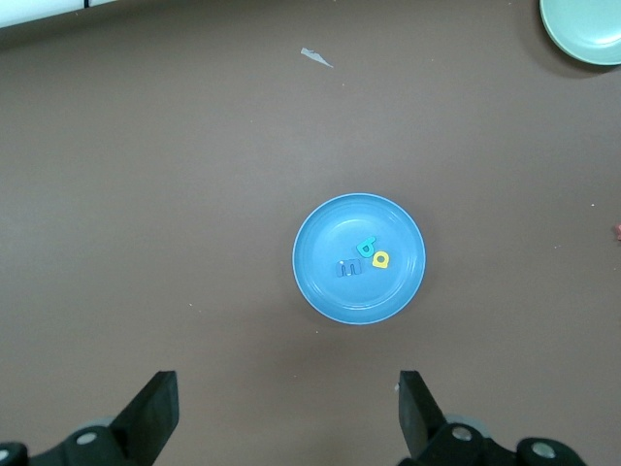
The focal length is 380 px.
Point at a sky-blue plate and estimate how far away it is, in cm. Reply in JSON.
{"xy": [583, 26], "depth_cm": 54.2}
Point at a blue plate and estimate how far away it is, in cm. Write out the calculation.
Position in the image: (359, 248)
Endpoints: (312, 212), (405, 305)
Size in the image = sqrt((405 - 312)**2 + (305 - 212)**2) = 132 px
True size ~ 19.6 cm
Depth = focal length * true size / size in the image = 380 * 19.6 / 132 = 56.4 cm
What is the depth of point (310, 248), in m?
0.573
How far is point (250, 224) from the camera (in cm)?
58.5
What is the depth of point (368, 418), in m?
0.600
